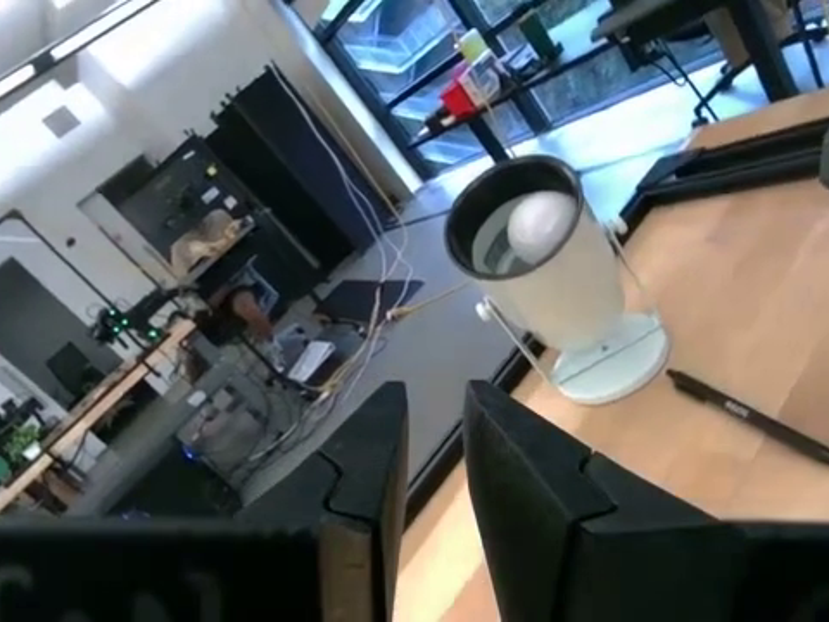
gripper translation to the black pen (meters; count left and up and forward as positive) = [-0.236, -0.130, 0.225]
remaining stroke from the gripper tips to the white cup (meters) = 0.292
gripper lateral delta to the white cup (meters; positive means left) = -0.117
